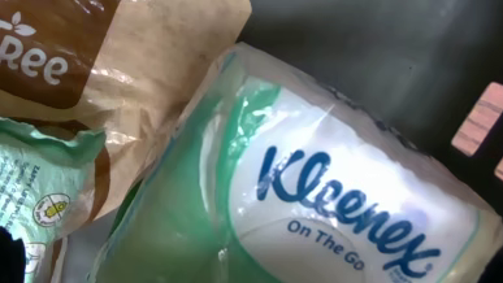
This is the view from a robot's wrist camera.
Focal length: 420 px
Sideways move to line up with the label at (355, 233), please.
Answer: right by 2.2 cm
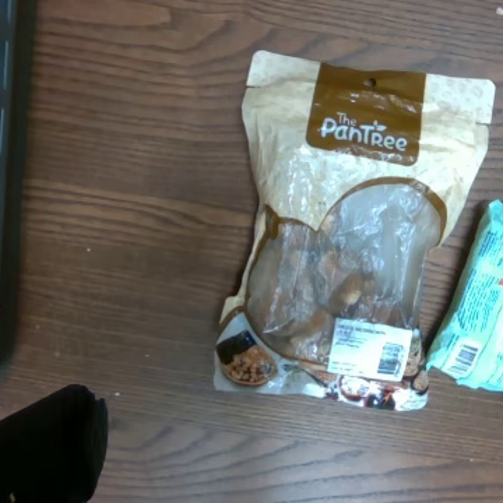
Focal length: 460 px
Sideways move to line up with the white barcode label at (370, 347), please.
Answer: right by 3.3 cm
